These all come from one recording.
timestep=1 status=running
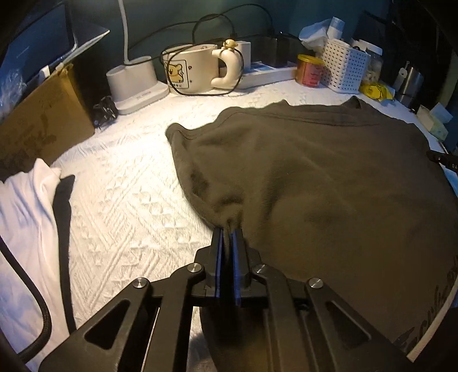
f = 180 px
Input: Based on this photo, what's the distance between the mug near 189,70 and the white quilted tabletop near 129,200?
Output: 8 in.
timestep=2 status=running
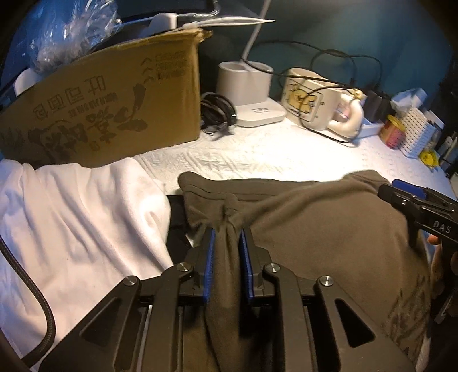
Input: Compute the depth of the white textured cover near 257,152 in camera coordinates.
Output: 8 in.
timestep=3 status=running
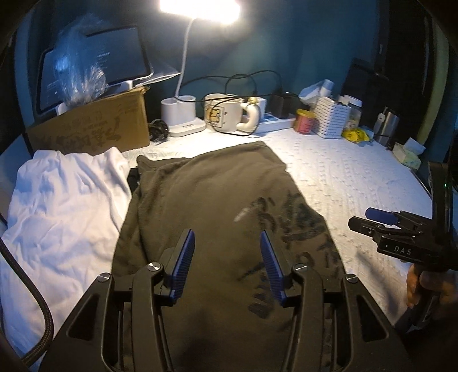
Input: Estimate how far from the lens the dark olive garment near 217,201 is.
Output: 8 in.
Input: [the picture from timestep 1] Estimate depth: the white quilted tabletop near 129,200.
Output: 6 in.
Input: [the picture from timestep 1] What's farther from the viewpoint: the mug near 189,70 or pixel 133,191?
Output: The mug near 189,70.
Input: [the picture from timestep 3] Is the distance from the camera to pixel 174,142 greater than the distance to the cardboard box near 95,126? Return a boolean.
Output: True
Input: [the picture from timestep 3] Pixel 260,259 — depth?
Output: 6 in.
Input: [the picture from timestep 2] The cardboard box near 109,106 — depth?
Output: 5 in.
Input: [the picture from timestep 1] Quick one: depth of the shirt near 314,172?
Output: 6 in.
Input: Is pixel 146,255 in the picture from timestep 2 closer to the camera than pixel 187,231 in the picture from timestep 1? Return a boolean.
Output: True
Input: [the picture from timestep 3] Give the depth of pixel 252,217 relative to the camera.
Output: 8 in.
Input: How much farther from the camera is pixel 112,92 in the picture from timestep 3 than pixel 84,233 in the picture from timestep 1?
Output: 4 in.
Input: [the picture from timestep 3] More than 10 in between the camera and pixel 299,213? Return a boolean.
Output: False
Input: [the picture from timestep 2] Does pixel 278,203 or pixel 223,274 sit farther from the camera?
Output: Pixel 278,203.
